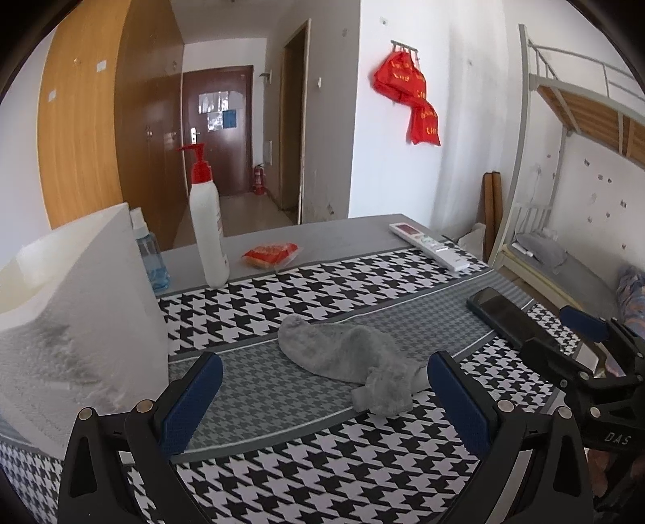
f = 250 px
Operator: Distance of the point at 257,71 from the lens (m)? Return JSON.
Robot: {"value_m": 2.51}
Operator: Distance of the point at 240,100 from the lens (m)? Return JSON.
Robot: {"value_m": 2.70}
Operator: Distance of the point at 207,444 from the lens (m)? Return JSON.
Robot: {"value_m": 0.16}
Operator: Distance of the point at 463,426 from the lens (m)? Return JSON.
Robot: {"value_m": 0.07}
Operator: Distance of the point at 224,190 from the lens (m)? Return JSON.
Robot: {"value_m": 3.35}
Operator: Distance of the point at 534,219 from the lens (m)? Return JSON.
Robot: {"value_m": 1.28}
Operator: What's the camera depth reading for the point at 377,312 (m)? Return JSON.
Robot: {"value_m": 0.30}
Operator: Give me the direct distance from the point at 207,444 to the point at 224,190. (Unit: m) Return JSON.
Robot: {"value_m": 3.80}
